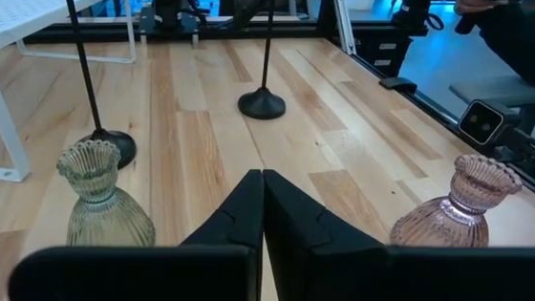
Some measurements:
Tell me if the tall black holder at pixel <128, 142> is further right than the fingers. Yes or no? no
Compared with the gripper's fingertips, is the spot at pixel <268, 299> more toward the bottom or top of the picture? The spot at pixel <268, 299> is nearer the bottom of the picture than the gripper's fingertips.
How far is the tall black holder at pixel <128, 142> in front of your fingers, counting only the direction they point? 22.4 cm ahead.
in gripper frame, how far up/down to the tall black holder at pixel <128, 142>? Shift 7.4 cm down.
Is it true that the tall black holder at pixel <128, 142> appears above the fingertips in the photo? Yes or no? Yes.
